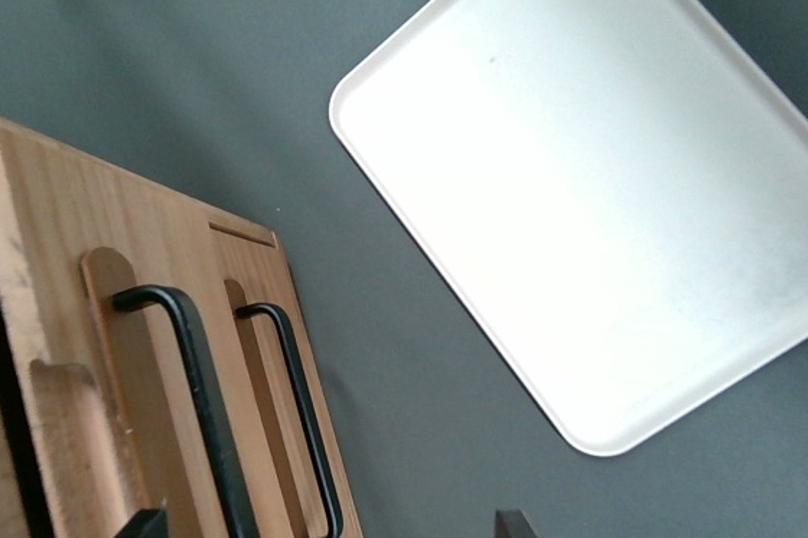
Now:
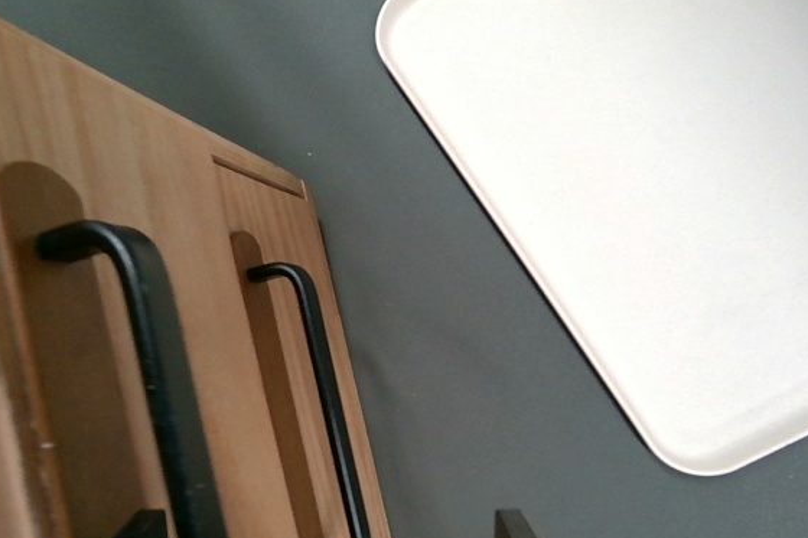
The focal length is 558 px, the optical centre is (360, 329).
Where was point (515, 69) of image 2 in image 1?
[441, 139]
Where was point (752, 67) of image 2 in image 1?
[618, 137]
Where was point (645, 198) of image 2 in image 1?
[547, 238]
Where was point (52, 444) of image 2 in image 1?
[131, 430]
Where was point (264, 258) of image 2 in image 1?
[248, 300]
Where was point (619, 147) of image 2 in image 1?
[525, 199]
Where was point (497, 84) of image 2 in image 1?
[427, 150]
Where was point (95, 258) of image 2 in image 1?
[146, 309]
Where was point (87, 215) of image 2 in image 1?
[137, 279]
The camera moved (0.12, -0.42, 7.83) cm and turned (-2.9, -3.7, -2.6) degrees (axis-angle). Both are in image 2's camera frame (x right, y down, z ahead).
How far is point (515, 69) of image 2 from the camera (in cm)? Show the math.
Same point in image 1: (441, 139)
Lens distortion: small
Without the rotation = (441, 139) rotated by (2.9, 3.7, 2.6) degrees = (490, 109)
Shift in y = 109 - 69 = 40 px
Pixels from centre = 109 - 329 = -220 px
Depth = (focal length · move down - pixels from centre · move ahead) / shift = (558 · (-0.42) - (-220) · 7.83) / 40 = (-234.36 - (-1722.6)) / 40 = 1488.24 / 40 = 37.2 cm
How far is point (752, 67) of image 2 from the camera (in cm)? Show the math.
Same point in image 1: (618, 137)
Lens distortion: small
Without the rotation = (618, 137) rotated by (2.9, 3.7, 2.6) degrees = (678, 111)
Shift in x = 678 - 752 = -74 px
Pixels from centre = 678 - 360 = 318 px
Depth = (focal length · move right - pixels from centre · move ahead) / shift = (558 · 0.12 - 318 · 7.83) / (-74) = (66.96 - 2489.94) / (-74) = -2422.98 / (-74) = 32.7 cm
